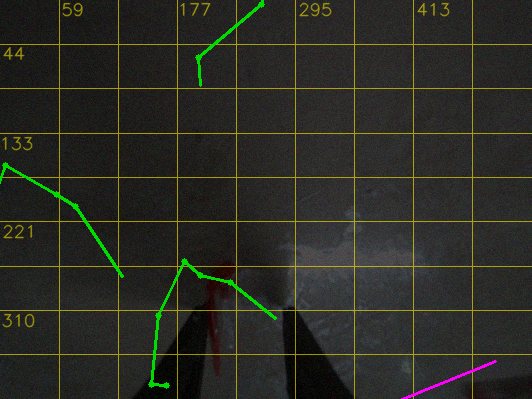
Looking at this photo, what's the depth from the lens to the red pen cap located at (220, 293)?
9.5 cm
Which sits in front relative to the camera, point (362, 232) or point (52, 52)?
Point (52, 52)
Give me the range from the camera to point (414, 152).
8.6 cm
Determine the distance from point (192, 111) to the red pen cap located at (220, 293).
6.9 cm
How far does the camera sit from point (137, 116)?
7.1 cm
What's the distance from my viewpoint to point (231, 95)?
7.2 cm
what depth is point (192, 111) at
7.2 cm
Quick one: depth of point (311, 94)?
7.5 cm
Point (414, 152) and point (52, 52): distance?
12.4 cm
